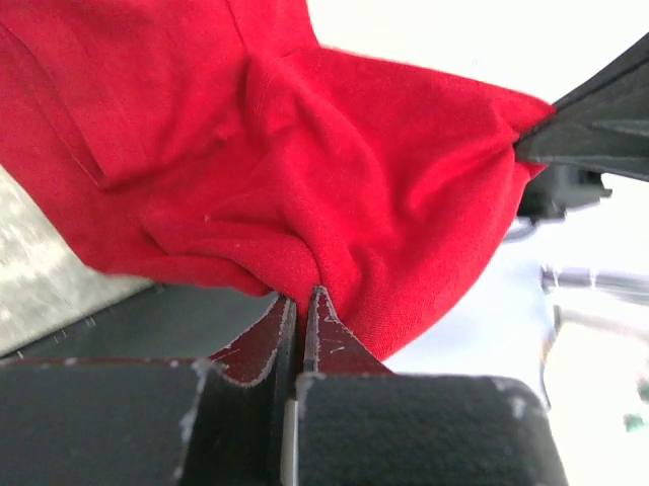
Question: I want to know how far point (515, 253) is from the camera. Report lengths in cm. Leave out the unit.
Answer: 61.3

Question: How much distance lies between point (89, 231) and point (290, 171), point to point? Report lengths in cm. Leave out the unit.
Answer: 11.4

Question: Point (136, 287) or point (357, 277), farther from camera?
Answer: point (136, 287)

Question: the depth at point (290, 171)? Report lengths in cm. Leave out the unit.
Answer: 19.1

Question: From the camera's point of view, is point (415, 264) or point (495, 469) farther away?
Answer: point (415, 264)

